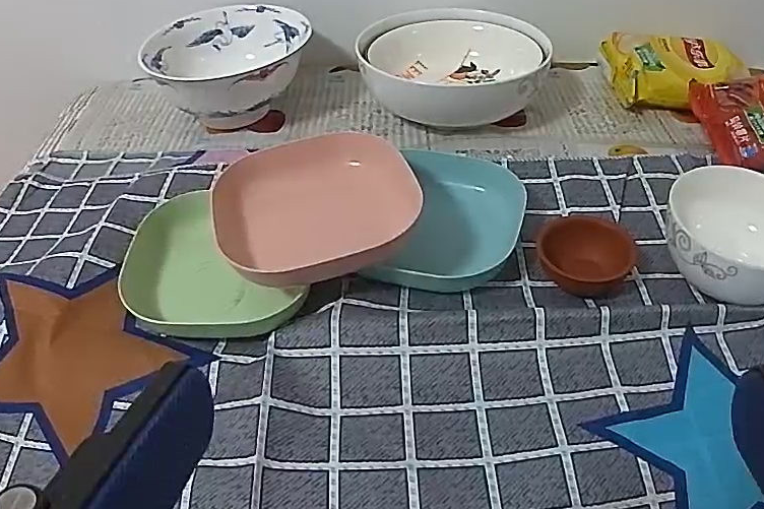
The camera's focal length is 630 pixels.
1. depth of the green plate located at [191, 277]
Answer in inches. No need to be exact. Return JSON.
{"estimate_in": 17}
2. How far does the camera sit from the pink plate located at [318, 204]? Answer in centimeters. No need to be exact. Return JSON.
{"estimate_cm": 45}
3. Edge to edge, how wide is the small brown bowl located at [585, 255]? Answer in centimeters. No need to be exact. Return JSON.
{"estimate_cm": 7}
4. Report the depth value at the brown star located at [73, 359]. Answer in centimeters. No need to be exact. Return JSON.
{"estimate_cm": 35}
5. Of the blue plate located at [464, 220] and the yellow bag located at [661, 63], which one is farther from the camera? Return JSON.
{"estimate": "yellow bag"}
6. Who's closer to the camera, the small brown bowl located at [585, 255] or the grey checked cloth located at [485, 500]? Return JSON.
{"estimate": "grey checked cloth"}
